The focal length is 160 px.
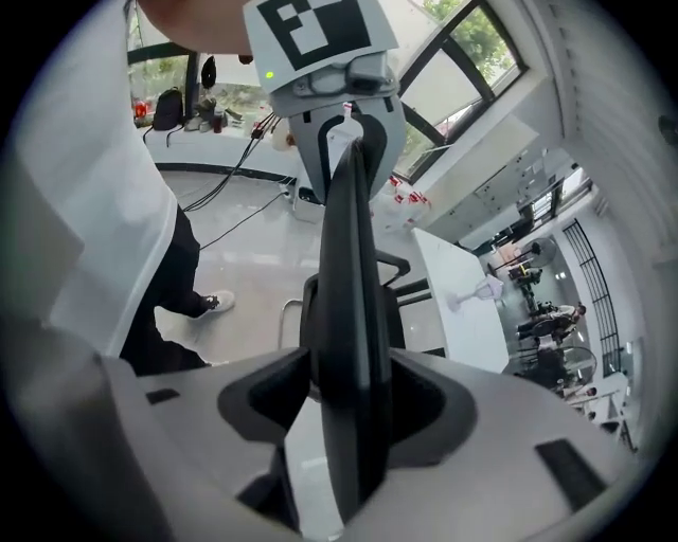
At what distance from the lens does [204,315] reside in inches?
28.36

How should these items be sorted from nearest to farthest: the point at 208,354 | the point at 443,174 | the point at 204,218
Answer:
the point at 208,354 < the point at 204,218 < the point at 443,174

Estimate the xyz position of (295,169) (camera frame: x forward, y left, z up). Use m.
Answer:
(1.334, 0.473, 0.939)

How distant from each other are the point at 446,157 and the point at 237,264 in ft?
7.796

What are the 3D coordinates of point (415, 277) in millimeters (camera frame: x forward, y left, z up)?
(1680, -783, -100)

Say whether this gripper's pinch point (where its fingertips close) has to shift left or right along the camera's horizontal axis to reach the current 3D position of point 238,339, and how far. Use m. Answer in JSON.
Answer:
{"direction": "left", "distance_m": 0.592}

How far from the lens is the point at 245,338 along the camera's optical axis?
2.557 ft

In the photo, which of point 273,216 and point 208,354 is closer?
point 208,354

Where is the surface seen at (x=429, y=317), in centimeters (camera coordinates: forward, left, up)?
(147.5, -85.8, -49.0)

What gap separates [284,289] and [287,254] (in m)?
0.270

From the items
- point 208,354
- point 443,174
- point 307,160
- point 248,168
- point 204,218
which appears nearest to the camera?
point 307,160

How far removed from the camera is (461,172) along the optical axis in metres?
1.338

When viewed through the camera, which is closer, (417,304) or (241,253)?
(241,253)

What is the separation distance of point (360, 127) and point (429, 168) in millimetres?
1368

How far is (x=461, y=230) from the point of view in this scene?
185.6 cm

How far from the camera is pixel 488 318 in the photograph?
64.1 cm

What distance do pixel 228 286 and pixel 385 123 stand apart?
1.086 metres

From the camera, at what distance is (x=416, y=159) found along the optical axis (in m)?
1.723

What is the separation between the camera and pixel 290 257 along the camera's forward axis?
3.709 ft

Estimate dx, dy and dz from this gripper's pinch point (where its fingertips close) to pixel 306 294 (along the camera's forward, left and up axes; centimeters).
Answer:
(51.2, 14.5, -5.0)

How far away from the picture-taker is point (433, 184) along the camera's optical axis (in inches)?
65.83

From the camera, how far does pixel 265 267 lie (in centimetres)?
101.5

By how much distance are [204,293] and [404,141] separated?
1.132 meters

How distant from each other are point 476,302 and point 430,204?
149.6cm

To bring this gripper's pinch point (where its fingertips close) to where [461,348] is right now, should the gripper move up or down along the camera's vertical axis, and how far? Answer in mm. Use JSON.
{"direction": "down", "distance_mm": 219}

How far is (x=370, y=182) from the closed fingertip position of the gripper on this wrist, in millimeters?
158
